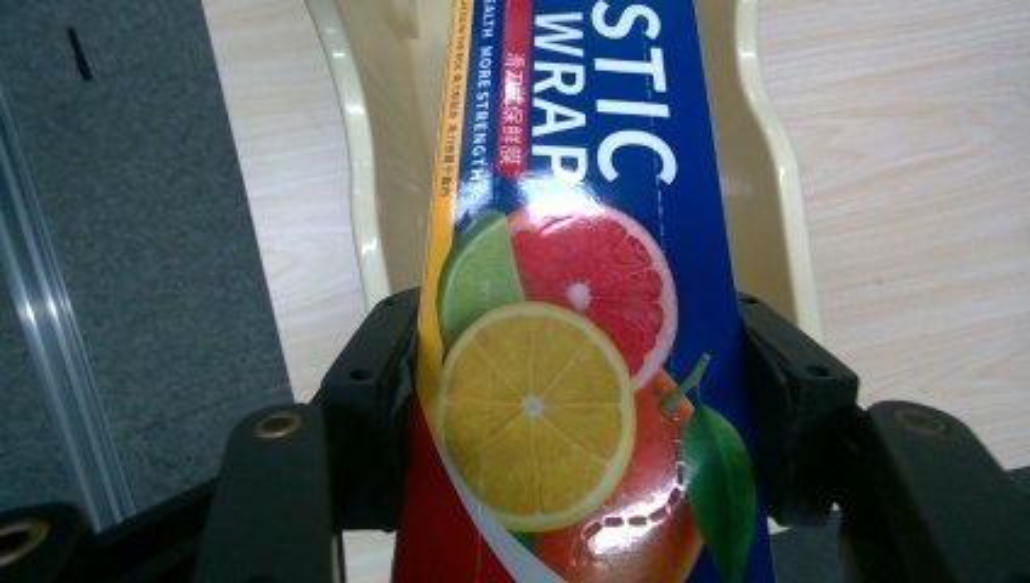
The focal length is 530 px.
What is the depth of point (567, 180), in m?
0.09
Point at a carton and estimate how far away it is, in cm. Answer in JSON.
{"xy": [581, 479], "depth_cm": 7.8}
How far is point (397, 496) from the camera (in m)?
0.08
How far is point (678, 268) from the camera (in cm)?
8.9
